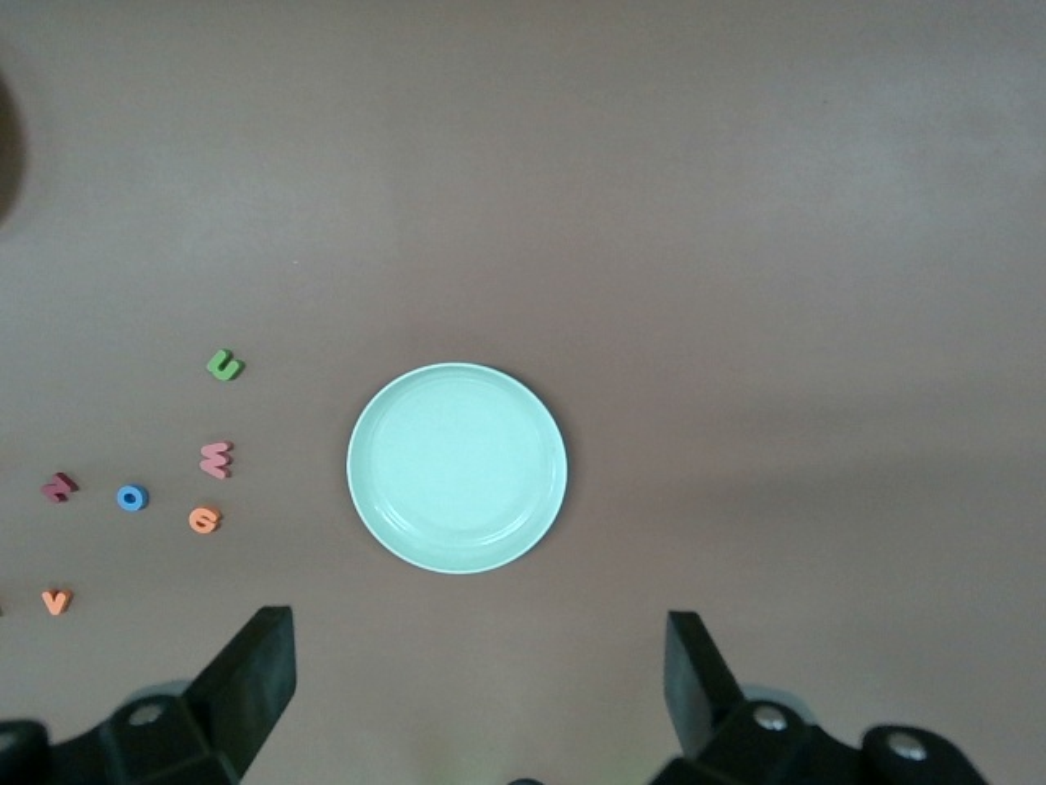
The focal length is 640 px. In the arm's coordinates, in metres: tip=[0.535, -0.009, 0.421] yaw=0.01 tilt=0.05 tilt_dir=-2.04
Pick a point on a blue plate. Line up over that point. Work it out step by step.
Blue plate: pixel (455, 465)
Going straight down, the gripper lands at: (519, 391)
Gap right in the picture ≈ -0.062 m
Gap up in the picture ≈ -0.072 m
Picture right, in the arm's axes = (cos(yaw), sin(yaw)) = (cos(0.01), sin(0.01)) = (1.000, 0.010)
Picture up, in the arm's axes = (-sin(yaw), cos(yaw)) = (-0.010, 1.000)
Move = gap right × picture right + gap up × picture up = -0.062 × (1.000, 0.010) + (-0.072) × (-0.010, 1.000) = (-0.061, -0.073) m
Target = tip + move = (0.535, -0.009) + (-0.061, -0.073) = (0.474, -0.082) m
Distance to move = √((-0.061)² + (-0.073)²) = 0.095 m
Lined up to begin with (within 0.02 m)? 0.095 ≥ 0.02, so no
